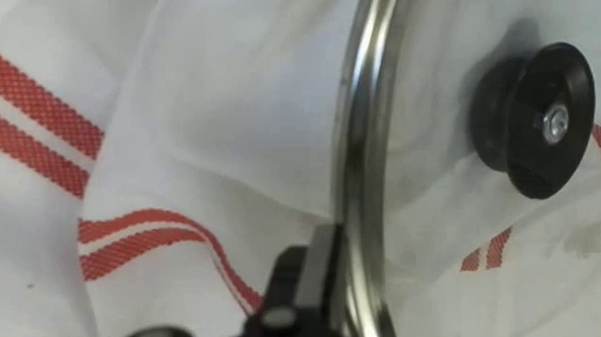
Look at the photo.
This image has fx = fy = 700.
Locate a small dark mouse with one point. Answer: I don't see any small dark mouse in this image.
Find the distance between pixel (588, 128) and the camera. Answer in a sentence. Answer: That's 10.6 inches.
